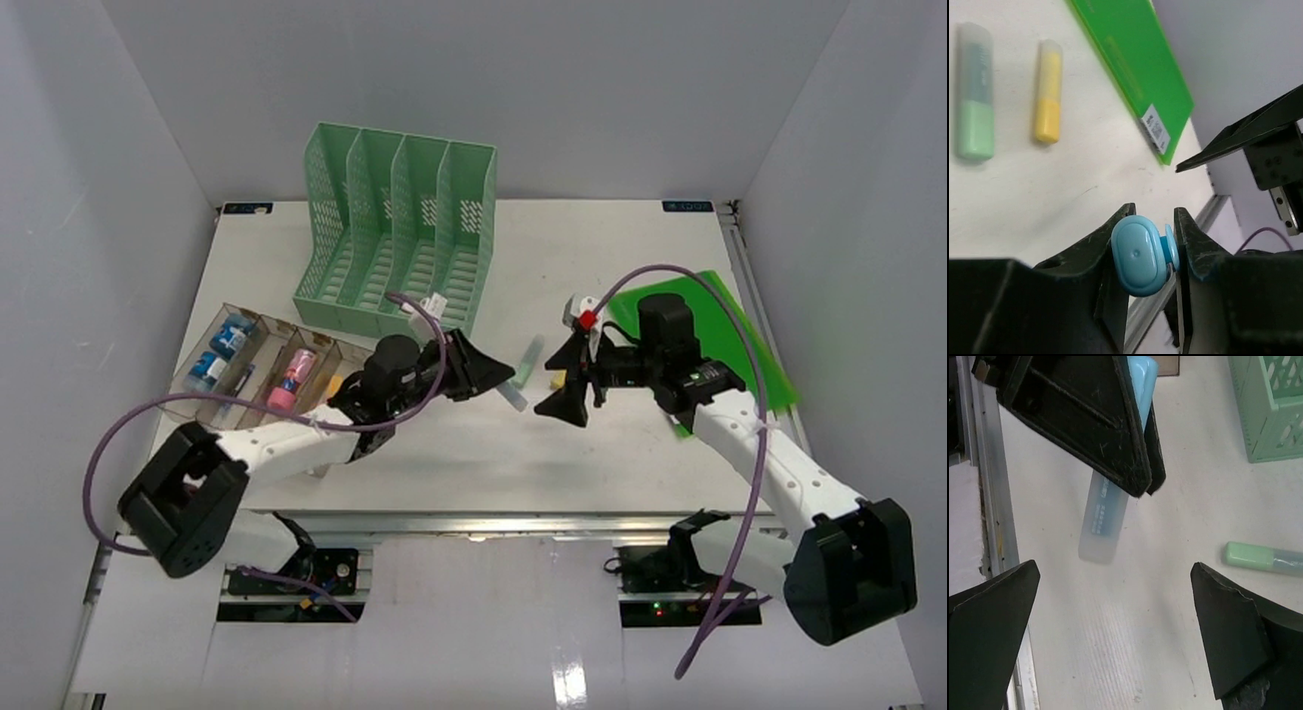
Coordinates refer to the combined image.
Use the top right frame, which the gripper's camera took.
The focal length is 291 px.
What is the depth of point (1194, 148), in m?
0.550
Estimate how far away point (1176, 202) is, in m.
0.470
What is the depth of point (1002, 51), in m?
0.264
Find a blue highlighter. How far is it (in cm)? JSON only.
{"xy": [1143, 254], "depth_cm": 8.4}
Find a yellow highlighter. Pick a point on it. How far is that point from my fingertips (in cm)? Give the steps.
Where the fingertips would meet: at (1155, 212), depth ≈ 14.9 cm
Yellow highlighter: at (1048, 103), depth ≈ 28.9 cm
Ahead = object depth − fingertip depth = 28.9 − 14.9 = 14.0 cm
Right of the fingertips ≈ -11.2 cm
Down from the fingertips ≈ -9.3 cm
Straight-line distance = √(ahead² + right² + down²) = √(14.0² + (-11.2)² + (-9.3)²) = 20.2 cm
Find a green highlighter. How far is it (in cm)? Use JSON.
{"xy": [974, 103], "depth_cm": 23.7}
